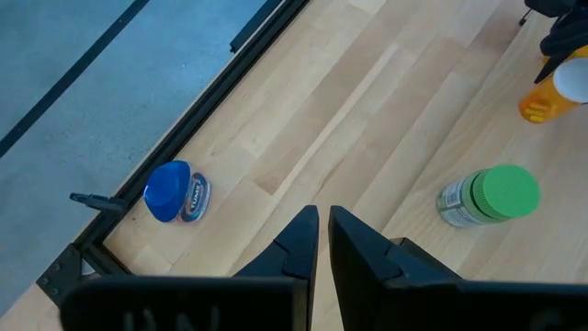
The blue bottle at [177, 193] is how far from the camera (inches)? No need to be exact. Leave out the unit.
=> 13
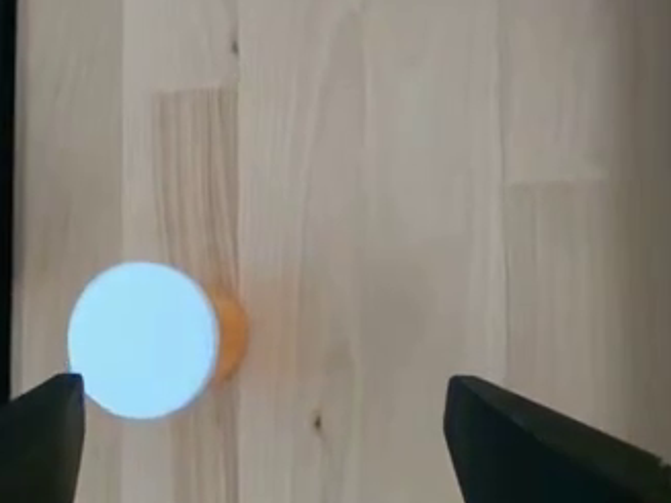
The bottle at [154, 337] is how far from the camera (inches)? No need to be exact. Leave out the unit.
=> 7
